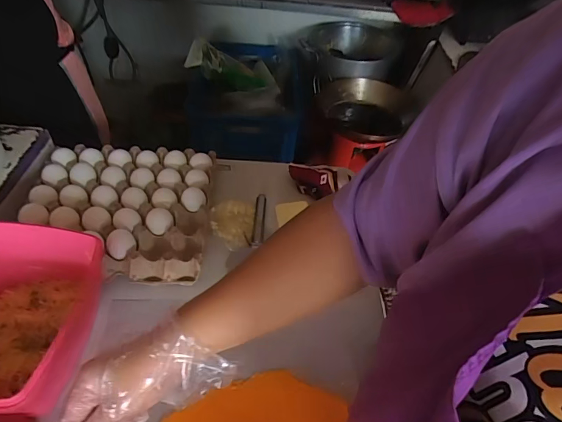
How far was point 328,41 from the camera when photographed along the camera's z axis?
4.747 feet

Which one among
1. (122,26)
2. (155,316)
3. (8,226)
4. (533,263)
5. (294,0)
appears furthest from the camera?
(122,26)

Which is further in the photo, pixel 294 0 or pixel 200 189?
pixel 294 0

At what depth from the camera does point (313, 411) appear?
1.546ft

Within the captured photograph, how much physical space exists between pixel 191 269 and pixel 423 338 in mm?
425

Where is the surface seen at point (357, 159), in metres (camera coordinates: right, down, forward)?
(0.250, -0.169, 1.269)

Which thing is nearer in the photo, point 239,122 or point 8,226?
point 8,226

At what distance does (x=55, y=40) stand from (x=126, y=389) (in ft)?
2.39

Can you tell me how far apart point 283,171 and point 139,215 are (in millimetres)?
297

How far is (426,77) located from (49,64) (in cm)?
107.1

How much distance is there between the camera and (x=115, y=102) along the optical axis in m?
1.55

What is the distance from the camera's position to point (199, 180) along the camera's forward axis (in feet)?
2.21

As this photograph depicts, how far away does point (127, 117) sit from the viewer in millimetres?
1594

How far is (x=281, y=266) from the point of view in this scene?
1.167ft

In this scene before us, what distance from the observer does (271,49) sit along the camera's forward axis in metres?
1.46

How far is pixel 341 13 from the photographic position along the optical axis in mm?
1101

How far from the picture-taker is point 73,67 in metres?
0.82

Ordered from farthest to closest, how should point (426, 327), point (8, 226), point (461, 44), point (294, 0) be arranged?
point (461, 44)
point (294, 0)
point (8, 226)
point (426, 327)

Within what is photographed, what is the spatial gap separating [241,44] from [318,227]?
131.8 cm

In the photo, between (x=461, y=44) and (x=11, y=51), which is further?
(x=461, y=44)

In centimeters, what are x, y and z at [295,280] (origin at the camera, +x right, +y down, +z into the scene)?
(1.4, 6.4, 35.7)

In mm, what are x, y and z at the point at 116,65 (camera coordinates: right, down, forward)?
(-666, -589, 1571)

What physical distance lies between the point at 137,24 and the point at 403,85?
0.92 meters
